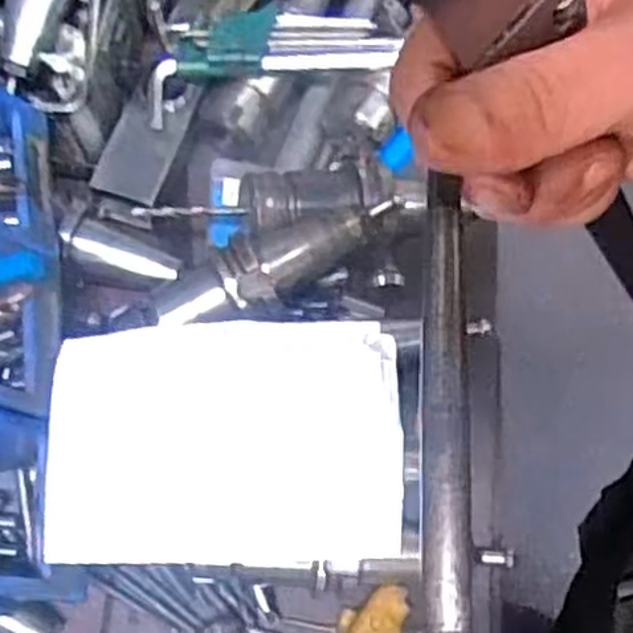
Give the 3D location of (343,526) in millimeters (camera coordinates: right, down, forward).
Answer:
(15, 123, 483)

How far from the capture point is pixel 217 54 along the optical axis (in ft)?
2.063

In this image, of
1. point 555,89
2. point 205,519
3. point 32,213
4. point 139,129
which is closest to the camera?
point 555,89

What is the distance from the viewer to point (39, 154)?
0.579 meters

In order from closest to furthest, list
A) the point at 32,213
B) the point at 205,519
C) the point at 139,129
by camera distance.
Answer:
the point at 205,519 → the point at 32,213 → the point at 139,129

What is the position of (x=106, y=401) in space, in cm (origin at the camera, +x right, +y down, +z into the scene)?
(-12.3, 5.3, 51.4)

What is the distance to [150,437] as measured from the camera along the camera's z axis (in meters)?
0.505

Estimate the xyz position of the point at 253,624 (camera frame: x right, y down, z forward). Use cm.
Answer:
(-4.0, 19.1, 51.0)

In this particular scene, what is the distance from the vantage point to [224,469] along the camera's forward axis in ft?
1.635

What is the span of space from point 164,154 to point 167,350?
0.590ft

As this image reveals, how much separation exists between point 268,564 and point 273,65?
346mm

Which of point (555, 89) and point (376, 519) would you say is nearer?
point (555, 89)

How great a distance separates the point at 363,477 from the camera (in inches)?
19.55

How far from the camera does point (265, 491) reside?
493 millimetres

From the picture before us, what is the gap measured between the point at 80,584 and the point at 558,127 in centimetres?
37.3

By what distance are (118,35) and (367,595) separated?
1.342ft

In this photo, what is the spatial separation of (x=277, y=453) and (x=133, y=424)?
8.6 cm

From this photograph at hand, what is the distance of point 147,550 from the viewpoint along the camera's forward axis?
1.534 feet

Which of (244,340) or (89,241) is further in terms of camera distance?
(89,241)

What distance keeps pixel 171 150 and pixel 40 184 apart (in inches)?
4.38

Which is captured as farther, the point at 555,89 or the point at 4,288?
the point at 4,288

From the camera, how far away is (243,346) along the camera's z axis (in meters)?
0.524

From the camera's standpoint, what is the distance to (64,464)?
49.2 centimetres
